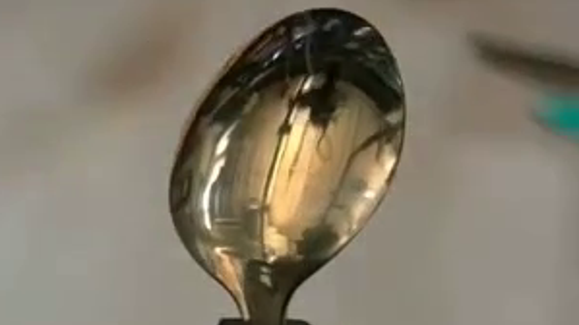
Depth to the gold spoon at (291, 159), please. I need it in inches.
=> roughly 4.3 inches
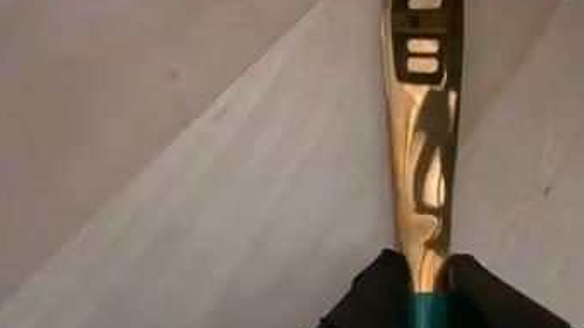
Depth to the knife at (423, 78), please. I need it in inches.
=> roughly 3.7 inches
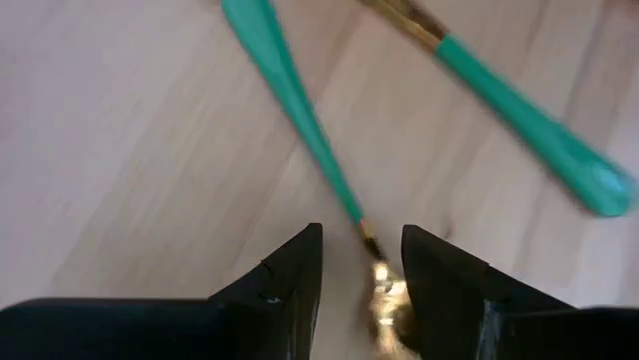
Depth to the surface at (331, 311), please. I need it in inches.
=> roughly 4.2 inches
